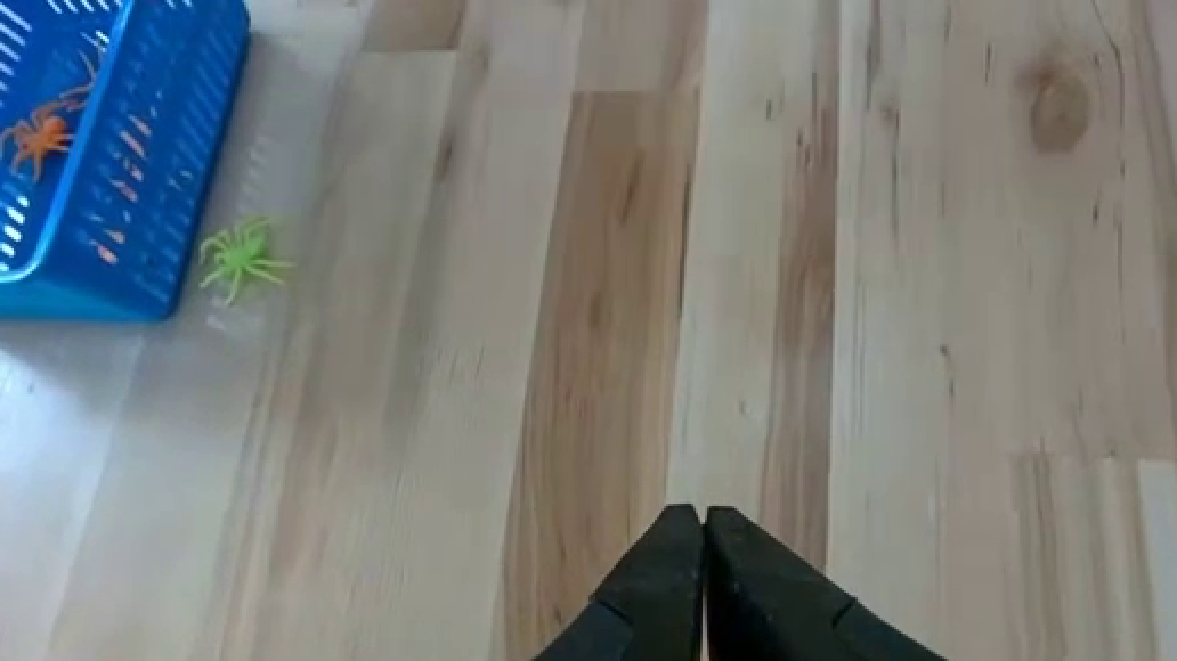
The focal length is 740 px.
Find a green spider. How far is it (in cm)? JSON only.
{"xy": [242, 256], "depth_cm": 24.7}
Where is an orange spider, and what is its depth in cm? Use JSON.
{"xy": [39, 133], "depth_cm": 26.5}
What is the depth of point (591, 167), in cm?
24.0
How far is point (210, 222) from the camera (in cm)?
25.4
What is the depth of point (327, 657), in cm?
20.5
